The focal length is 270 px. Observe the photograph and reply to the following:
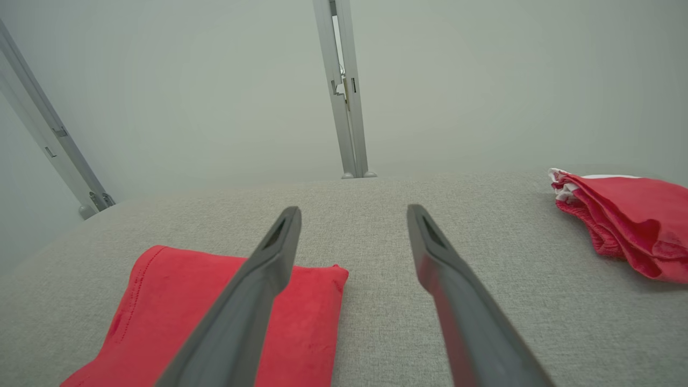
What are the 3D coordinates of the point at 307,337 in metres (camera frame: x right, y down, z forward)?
(-0.025, 0.107, 0.193)

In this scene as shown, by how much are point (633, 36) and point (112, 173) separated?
5.265ft

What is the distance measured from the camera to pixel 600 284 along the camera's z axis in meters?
0.226

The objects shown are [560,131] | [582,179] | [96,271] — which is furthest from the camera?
[560,131]

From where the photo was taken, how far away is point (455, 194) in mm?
383

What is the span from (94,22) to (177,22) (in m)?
0.273

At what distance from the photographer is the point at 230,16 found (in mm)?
657

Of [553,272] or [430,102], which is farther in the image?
[430,102]

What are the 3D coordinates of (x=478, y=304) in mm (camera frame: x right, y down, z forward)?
(33, 28, 65)

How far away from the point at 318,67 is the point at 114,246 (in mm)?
572

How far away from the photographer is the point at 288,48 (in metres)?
0.671

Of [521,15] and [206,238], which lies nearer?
[206,238]

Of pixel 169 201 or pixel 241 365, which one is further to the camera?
pixel 169 201

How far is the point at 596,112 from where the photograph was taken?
61.5cm

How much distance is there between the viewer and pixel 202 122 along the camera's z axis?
81.7cm

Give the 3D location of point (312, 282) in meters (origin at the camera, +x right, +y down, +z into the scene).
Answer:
(-0.025, 0.077, 0.226)

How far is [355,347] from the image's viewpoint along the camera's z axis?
8.43 inches

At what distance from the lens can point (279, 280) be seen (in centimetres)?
8.5

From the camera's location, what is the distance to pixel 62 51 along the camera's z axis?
30.51 inches

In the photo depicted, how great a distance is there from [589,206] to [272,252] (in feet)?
1.083

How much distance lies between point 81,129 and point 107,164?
0.142 m

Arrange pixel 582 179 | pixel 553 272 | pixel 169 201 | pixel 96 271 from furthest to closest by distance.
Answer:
pixel 169 201 > pixel 96 271 > pixel 582 179 > pixel 553 272

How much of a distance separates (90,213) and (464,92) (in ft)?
4.323
